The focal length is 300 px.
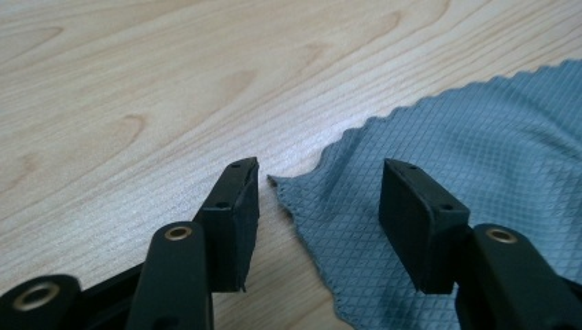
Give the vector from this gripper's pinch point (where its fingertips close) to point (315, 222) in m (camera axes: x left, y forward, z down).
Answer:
(0.001, -0.005, 0.013)

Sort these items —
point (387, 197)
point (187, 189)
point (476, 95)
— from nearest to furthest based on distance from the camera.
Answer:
point (387, 197) < point (187, 189) < point (476, 95)

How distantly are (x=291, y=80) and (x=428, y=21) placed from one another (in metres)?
0.082

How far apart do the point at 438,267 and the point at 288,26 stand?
4.92 inches

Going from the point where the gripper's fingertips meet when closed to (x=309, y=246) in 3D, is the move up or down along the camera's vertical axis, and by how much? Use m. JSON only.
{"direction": "down", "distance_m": 0.021}

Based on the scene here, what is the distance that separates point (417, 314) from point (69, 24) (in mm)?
186

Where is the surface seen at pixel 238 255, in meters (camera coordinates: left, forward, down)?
(0.013, 0.071, 0.021)

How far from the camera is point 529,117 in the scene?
0.133 metres

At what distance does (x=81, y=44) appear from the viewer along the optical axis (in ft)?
0.443

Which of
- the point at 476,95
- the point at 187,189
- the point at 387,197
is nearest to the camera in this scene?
the point at 387,197

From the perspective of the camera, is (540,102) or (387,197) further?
(540,102)

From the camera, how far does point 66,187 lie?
0.110 meters

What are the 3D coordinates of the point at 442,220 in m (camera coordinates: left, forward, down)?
(-0.034, 0.067, 0.012)

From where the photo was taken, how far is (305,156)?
0.393ft

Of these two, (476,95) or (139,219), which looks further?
(476,95)

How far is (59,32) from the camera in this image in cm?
13.7

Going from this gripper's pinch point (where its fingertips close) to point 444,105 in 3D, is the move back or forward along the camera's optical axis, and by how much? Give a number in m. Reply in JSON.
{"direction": "forward", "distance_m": 0.019}

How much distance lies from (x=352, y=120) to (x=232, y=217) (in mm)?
78

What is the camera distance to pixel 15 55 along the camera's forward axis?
13.1 centimetres

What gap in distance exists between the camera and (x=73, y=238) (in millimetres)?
103

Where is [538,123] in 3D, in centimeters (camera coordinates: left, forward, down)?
(-11.0, 13.2, -1.9)

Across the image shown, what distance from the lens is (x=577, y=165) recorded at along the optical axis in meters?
0.121

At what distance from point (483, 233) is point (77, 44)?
0.171 meters

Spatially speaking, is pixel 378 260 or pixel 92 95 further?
pixel 92 95

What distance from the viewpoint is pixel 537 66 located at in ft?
0.476

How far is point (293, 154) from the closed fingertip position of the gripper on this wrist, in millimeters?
16

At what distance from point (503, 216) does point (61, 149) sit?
0.164 metres
